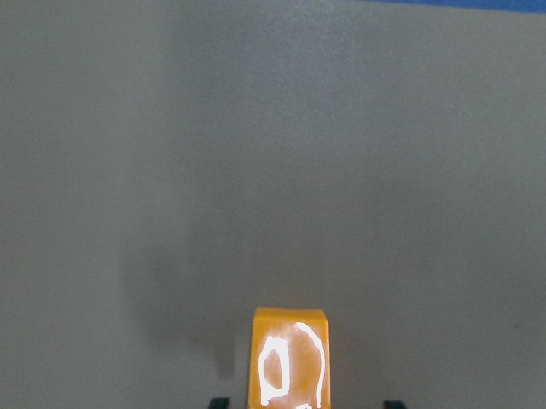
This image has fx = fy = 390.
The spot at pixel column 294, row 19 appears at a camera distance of 0.189 m.
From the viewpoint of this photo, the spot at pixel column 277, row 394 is 0.150 m away.
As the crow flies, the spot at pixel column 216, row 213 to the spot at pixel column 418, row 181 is 0.096 m.
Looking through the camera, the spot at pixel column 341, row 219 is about 0.184 m away.
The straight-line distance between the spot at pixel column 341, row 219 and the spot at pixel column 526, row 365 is 0.108 m.
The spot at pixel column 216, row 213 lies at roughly 0.185 m from the camera.
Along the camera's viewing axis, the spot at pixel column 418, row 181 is 0.185 m out.
